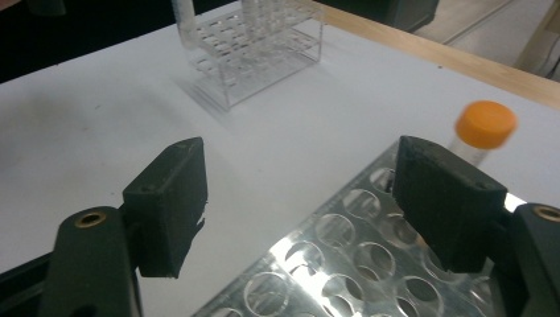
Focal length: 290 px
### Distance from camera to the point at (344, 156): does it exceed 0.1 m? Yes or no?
Yes.

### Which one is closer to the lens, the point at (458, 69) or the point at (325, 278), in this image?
The point at (325, 278).

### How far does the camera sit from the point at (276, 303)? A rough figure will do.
0.13 m.

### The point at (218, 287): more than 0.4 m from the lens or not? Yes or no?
No.

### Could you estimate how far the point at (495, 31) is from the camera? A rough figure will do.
1.88 m.

